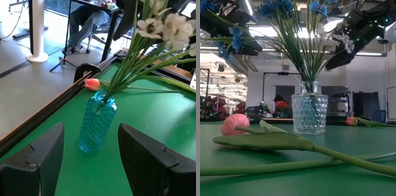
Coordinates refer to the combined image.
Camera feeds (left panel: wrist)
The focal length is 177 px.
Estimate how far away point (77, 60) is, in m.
2.394
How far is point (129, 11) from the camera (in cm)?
30.0
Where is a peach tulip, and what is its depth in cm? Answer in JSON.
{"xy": [90, 84], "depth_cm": 52.1}
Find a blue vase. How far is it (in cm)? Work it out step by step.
Position in the image: (97, 122)
Edges: (83, 117), (109, 127)
Span in the image = sqrt((109 - 83)^2 + (127 - 117)^2) = 28 px
Actual span: about 5.2 cm
Distance from the camera = focal length * actual span / span in the image = 177 * 5.2 / 28 = 32.9 cm
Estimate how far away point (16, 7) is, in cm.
356.0
